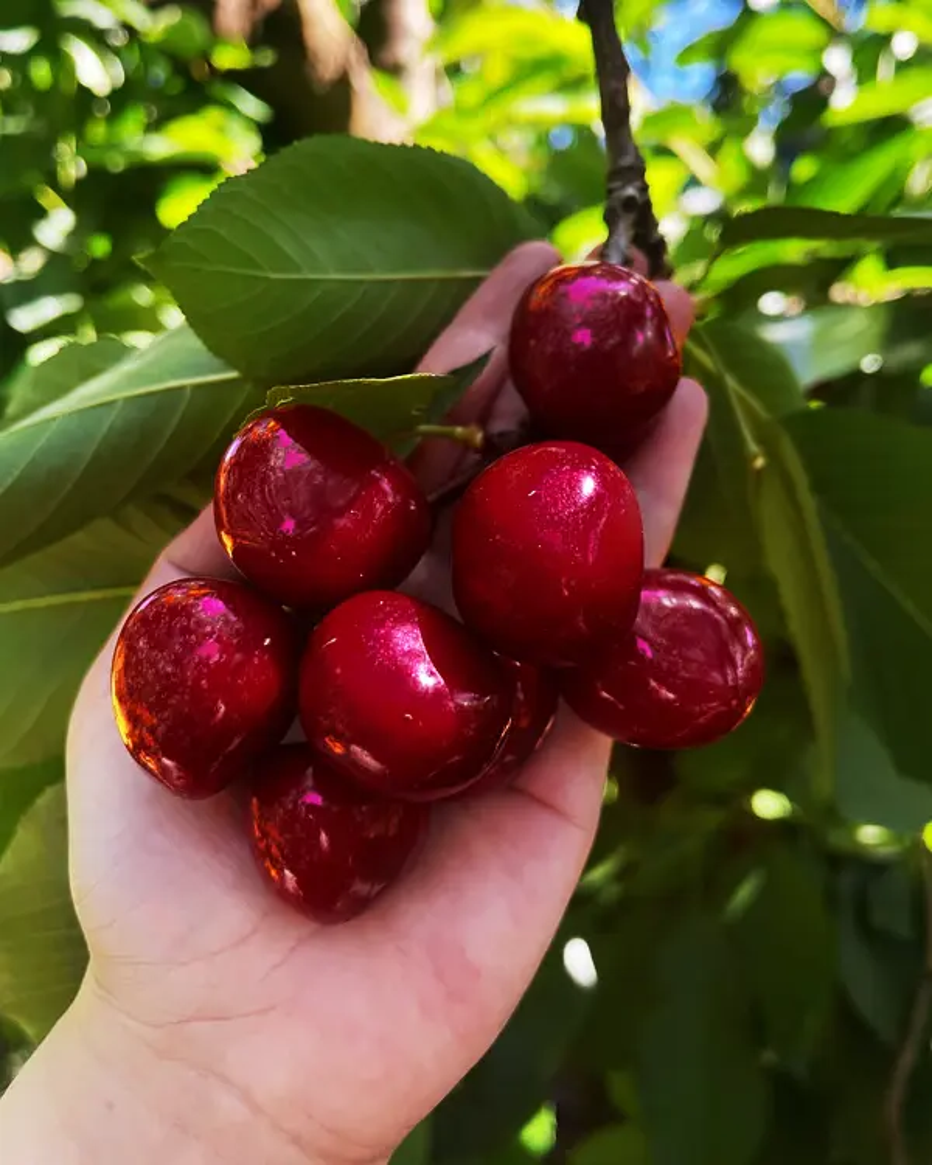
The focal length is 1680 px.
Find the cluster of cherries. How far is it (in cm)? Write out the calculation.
Location: (406, 650)
Edge pixels: (173, 789), (676, 379)
Span in pixels = √((676 - 173)² + (789 - 379)²) = 649 px
Real span ≈ 7.6 cm
Distance = focal length × real span / span in pixels = 1680 × 7.6 / 649 = 19.7 cm
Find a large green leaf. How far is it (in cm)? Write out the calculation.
Location: (778, 511)
Edge pixels: (727, 325), (825, 791)
Span in pixels = √((825 - 727)² + (791 - 325)²) = 476 px
Real span ≈ 6.8 cm
Distance = focal length × real span / span in pixels = 1680 × 6.8 / 476 = 24.0 cm
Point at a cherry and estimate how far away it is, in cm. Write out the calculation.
Location: (549, 553)
Edge pixels: (536, 662), (559, 441)
Span in pixels = √((559 - 536)² + (662 - 441)²) = 222 px
Real span ≈ 2.5 cm
Distance = focal length × real span / span in pixels = 1680 × 2.5 / 222 = 18.9 cm
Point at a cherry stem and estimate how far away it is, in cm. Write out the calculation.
Location: (474, 463)
Edge pixels: (427, 494), (525, 423)
Span in pixels = √((525 - 427)² + (494 - 423)²) = 121 px
Real span ≈ 1.6 cm
Distance = focal length × real span / span in pixels = 1680 × 1.6 / 121 = 22.2 cm
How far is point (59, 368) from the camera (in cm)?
24.3
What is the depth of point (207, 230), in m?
0.212
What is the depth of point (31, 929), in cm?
25.1
